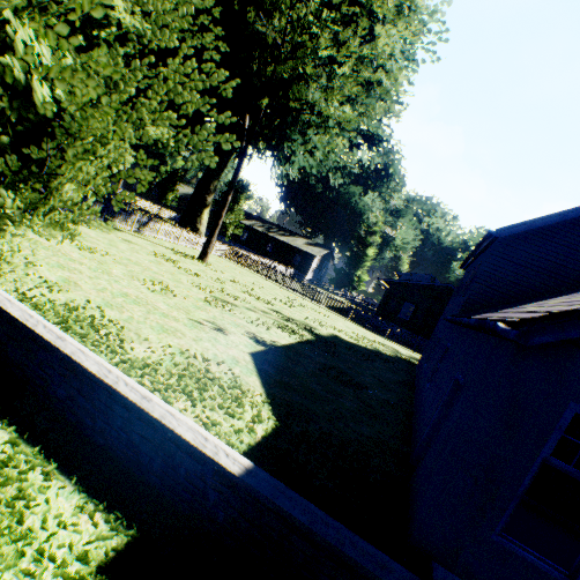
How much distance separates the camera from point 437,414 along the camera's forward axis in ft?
26.0

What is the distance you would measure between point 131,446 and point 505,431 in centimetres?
472

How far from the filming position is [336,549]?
3.38m

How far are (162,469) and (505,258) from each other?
13.9 m

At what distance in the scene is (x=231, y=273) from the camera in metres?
27.4

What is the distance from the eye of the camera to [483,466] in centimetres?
485

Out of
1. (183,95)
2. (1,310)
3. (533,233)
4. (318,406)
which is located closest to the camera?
(183,95)

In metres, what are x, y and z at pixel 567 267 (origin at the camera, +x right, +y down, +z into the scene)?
(9.79, -0.77, 13.15)

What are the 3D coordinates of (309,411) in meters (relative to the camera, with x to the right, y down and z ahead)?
(0.43, 2.80, 8.34)

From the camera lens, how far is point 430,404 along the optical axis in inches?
372

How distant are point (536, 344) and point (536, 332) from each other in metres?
0.46

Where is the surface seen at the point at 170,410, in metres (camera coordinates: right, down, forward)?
(-1.39, 1.41, 4.24)

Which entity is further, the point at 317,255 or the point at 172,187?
the point at 317,255

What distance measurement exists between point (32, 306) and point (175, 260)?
45.9 ft

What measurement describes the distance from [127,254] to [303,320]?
9619 millimetres

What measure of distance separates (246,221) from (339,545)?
5926 cm

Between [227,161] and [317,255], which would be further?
[317,255]

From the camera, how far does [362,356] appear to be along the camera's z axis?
58.6 feet

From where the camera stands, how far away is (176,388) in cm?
654

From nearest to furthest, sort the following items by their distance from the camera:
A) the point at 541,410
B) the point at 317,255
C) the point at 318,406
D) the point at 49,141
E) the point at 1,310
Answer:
the point at 49,141, the point at 541,410, the point at 1,310, the point at 318,406, the point at 317,255

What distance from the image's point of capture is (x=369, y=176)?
7476 centimetres

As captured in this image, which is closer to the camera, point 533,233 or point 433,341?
point 533,233

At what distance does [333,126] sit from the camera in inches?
1038
